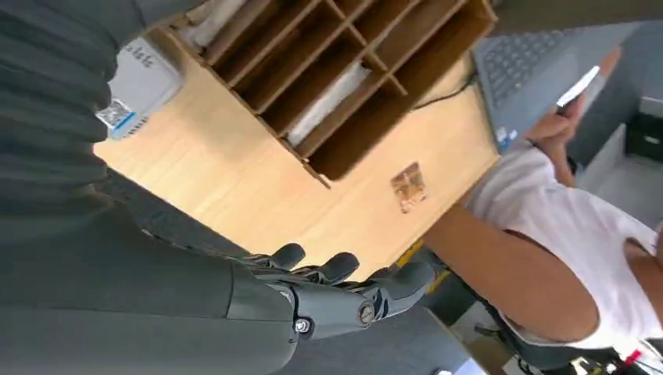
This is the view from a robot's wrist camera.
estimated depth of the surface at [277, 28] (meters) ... 0.257
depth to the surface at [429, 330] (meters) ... 2.683
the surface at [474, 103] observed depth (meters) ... 0.524
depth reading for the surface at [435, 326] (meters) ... 2.695
